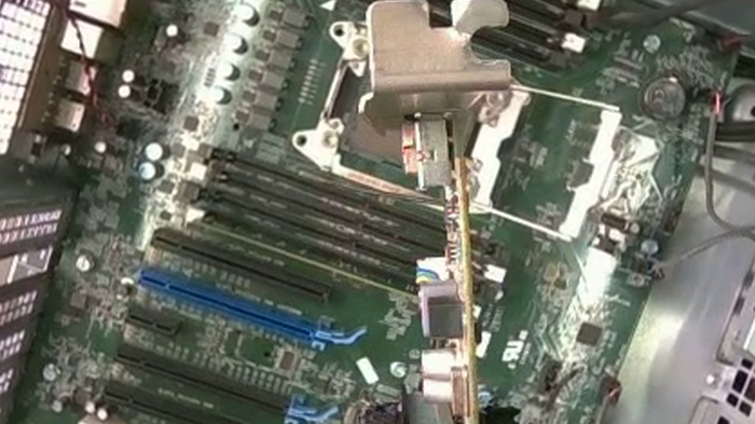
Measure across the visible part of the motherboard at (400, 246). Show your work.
Actual size ≈ 29.9 cm
Opposite edges: (52, 131), (635, 325)
Apparent size = √((635 - 52)² + (325 - 131)²) = 614 px
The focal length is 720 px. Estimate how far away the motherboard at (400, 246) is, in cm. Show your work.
Distance = focal length × actual size / apparent size = 720 × 29.9 / 614 = 35.1 cm
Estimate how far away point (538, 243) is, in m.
0.356
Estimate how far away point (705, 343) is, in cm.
37.9
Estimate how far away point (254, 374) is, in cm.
35.7
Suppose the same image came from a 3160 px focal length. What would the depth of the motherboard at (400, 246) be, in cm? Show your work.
Distance = focal length × actual size / apparent size = 3160 × 29.9 / 614 = 153.9 cm
